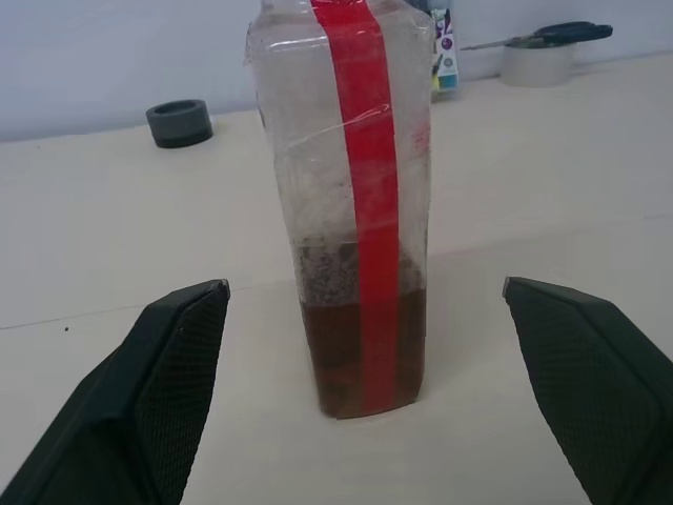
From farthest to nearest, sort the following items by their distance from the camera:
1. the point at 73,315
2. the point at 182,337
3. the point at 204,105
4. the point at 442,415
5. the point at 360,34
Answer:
1. the point at 204,105
2. the point at 73,315
3. the point at 442,415
4. the point at 360,34
5. the point at 182,337

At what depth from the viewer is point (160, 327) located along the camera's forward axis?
72 millimetres

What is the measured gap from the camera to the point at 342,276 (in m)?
0.134

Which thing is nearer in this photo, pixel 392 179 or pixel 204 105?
pixel 392 179

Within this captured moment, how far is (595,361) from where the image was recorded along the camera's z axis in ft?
0.224

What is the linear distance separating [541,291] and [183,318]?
2.81 inches

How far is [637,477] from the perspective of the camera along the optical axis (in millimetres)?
61

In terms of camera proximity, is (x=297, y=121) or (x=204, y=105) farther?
(x=204, y=105)

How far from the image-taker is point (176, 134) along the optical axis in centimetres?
46.5

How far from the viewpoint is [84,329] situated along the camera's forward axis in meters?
0.225

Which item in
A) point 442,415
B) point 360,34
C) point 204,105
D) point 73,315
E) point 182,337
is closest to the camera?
point 182,337

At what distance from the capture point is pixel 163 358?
0.216 ft

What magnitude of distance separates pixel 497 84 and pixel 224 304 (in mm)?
583

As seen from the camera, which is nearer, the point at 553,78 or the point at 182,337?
the point at 182,337

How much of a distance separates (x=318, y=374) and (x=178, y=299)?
0.084m

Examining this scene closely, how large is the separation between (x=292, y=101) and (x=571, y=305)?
0.081 meters

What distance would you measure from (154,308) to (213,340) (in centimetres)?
1.7

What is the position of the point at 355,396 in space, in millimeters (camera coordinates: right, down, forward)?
(7, 53, 158)

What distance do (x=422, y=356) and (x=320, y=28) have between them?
11.7 cm

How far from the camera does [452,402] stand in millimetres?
165

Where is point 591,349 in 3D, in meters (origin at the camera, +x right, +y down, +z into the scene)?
(0.043, 0.016, 0.069)

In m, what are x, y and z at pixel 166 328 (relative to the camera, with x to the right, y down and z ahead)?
(-0.029, 0.013, 0.071)

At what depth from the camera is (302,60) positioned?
0.105 meters
